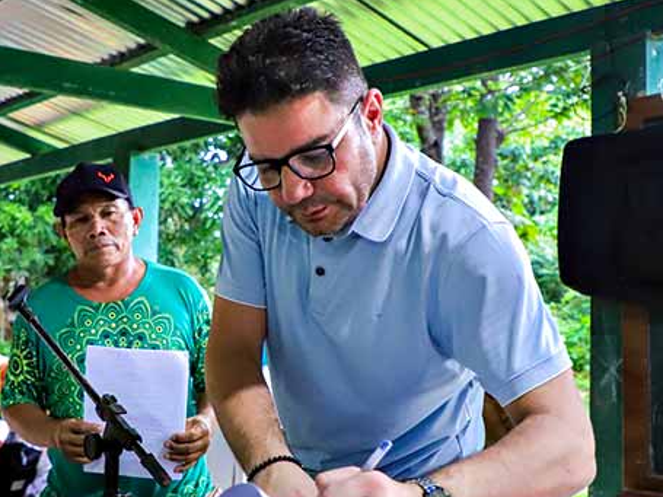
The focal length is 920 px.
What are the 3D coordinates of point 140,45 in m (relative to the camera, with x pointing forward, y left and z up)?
(4.57, 0.95, 1.01)

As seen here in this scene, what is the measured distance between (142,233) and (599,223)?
310 cm

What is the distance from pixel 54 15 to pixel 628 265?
10.1 ft

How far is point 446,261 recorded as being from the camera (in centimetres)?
133

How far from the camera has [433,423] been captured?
1.43 metres

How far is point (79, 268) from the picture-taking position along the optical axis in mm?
2485

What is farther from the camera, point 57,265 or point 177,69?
point 57,265

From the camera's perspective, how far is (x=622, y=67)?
2.92 metres

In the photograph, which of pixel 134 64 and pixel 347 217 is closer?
pixel 347 217

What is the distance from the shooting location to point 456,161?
940 centimetres

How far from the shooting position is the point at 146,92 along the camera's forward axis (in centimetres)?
408

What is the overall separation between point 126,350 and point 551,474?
53.4 inches

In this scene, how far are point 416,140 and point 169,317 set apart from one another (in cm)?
677

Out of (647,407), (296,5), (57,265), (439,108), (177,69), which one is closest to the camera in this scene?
(647,407)

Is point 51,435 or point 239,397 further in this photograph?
point 51,435

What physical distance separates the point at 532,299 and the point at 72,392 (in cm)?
146

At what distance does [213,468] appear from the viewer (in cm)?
367

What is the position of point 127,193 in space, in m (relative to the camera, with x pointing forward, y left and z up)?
(2.59, 0.58, 0.16)

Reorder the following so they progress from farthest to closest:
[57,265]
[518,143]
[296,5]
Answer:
[57,265] > [518,143] > [296,5]

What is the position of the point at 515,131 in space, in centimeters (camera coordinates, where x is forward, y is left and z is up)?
(860, -161, 103)

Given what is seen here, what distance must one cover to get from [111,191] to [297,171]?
1.34 metres

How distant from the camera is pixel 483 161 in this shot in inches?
295

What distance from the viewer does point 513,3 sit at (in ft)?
10.6
